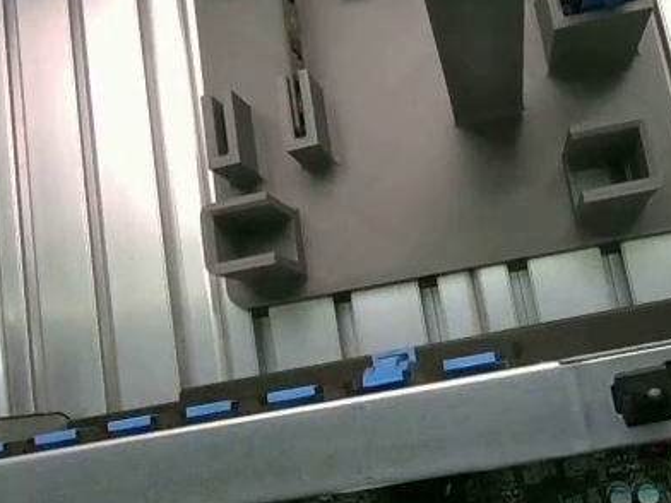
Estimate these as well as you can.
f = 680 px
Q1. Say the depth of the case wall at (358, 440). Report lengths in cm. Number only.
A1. 12.6

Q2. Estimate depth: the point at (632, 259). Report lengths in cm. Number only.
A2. 27.4

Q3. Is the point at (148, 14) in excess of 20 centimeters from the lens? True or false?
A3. true

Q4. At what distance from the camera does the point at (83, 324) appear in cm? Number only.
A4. 33.8

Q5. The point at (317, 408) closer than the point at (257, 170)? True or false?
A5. true

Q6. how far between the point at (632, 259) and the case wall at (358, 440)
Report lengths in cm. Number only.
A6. 19.4

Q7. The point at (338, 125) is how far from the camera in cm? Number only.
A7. 31.6

